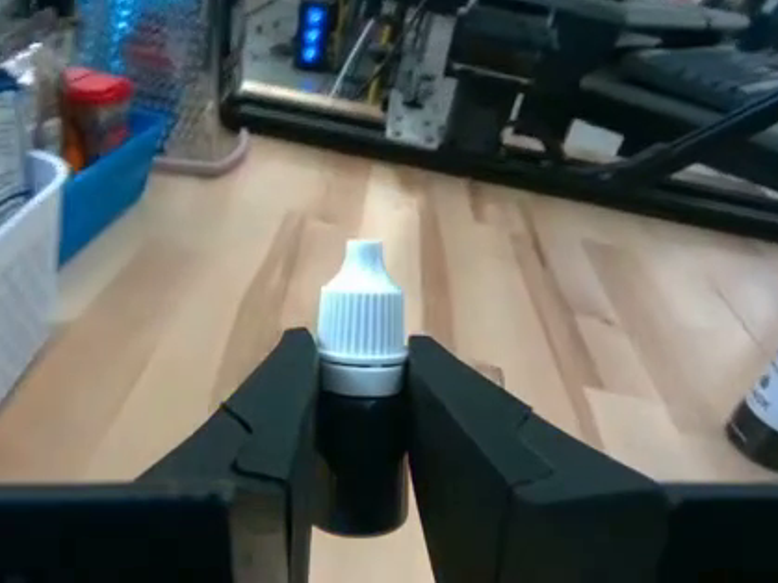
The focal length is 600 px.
Longest side of the white cap at <361, 307> — how long? In centimetres, please. Round it. Leave out the unit.
Answer: 3
